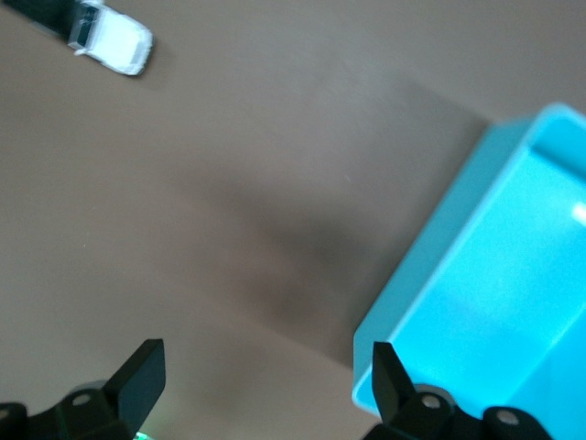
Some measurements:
Q: Which has the lower depth value, the jeep at (111, 38) or the surface at (511, 381)?
A: jeep at (111, 38)
Q: What's the range from the camera to the surface at (201, 214), in inches? Just the number.
A: 16.4
Q: Let me check the distance from the jeep at (111, 38) to the surface at (435, 311). Report lengths in inches. Just the number.
A: 18.3
Q: Estimate depth: the surface at (498, 299). Report lengths in inches. Just the number.
A: 16.6
Q: Estimate depth: the surface at (435, 311). Report lengths in inches. Just the number.
A: 17.0
Q: Roughly how far is the surface at (511, 381) from the surface at (498, 299) in the actual scene, in inches? Just the number.
A: 4.6
Q: What distance separates the surface at (309, 132) from the camera, in inches? Just the number.
A: 15.2
